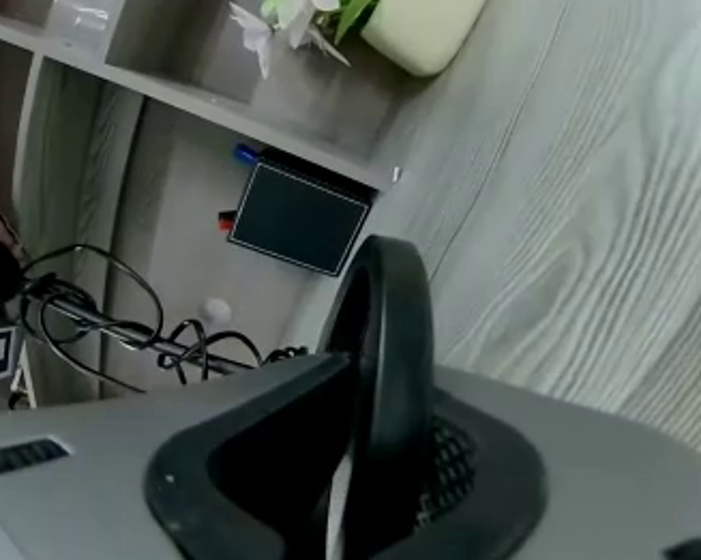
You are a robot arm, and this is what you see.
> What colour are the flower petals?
White
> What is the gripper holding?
Nothing that can be seen
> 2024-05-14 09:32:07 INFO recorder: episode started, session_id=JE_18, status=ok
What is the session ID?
JE_18
> What's the distance from my viewpoint to pixel column 91, row 234?
38.8 centimetres
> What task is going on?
Unclear from this view
